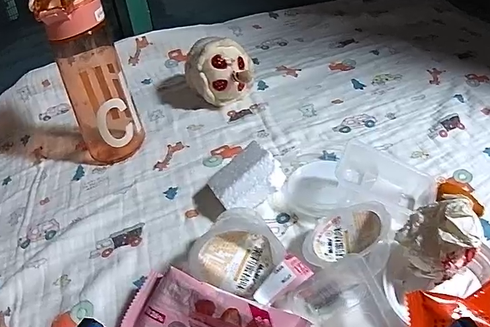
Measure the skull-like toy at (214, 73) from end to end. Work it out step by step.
Physical span ≈ 8.1 cm
Edge pixels: (198, 94), (239, 44)
Apparent span = √((239 - 198)² + (94 - 44)²) = 65 px
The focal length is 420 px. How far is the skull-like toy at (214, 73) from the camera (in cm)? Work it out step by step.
Depth = focal length × physical span / apparent span = 420 × 8.1 / 65 = 52.3 cm
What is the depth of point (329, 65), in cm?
58.3
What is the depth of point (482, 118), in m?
0.451
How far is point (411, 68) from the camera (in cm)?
55.9
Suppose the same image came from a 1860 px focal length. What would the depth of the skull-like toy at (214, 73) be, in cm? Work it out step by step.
Depth = focal length × physical span / apparent span = 1860 × 8.1 / 65 = 231.8 cm
